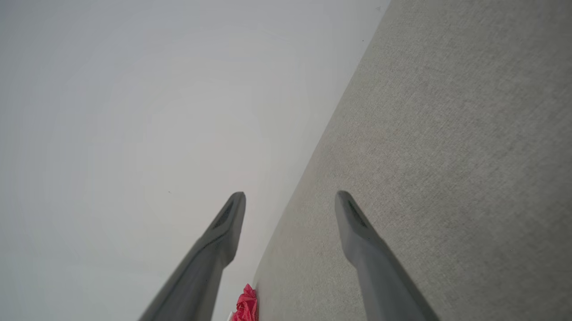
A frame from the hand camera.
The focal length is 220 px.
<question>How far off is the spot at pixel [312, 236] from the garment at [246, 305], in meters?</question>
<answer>0.316 m</answer>
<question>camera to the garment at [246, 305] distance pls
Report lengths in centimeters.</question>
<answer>50.6 cm</answer>
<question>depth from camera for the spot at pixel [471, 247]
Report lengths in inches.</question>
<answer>5.1 in</answer>
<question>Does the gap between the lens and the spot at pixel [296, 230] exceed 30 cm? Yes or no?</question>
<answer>Yes</answer>
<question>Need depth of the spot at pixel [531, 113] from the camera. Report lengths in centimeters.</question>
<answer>11.6 cm</answer>
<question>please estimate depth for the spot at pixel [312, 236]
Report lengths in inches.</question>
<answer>12.8 in</answer>
